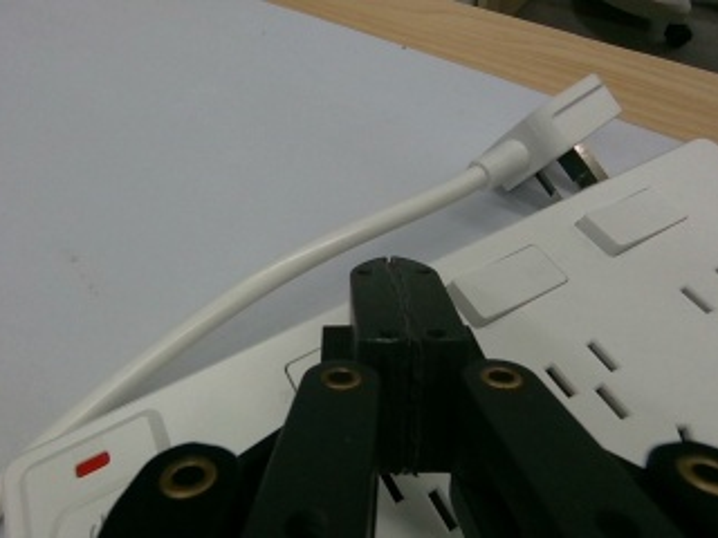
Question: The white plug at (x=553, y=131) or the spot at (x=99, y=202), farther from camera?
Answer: The spot at (x=99, y=202) lies farther out.

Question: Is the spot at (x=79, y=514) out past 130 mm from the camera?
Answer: no

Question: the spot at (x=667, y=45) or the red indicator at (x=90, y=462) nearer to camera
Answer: The nearer one is the red indicator at (x=90, y=462).

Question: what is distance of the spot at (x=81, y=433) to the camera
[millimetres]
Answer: It's about 102 mm away.

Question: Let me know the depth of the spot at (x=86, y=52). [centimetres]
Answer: The depth is 24.3 cm.

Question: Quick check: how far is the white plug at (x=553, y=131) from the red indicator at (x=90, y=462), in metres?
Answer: My estimate is 0.149 m.

